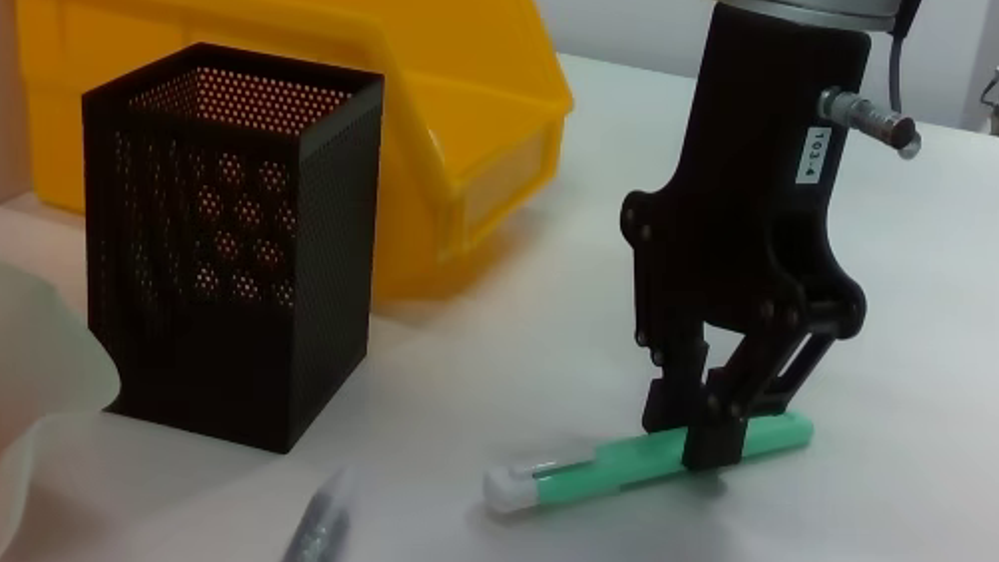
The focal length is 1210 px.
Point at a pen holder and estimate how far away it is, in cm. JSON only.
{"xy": [232, 246], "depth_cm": 36.9}
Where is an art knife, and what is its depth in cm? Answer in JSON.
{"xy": [589, 475], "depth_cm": 37.4}
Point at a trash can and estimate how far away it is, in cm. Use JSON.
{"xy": [272, 6], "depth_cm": 45.7}
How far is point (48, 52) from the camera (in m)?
0.51
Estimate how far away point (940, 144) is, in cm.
76.5
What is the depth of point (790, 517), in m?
0.39
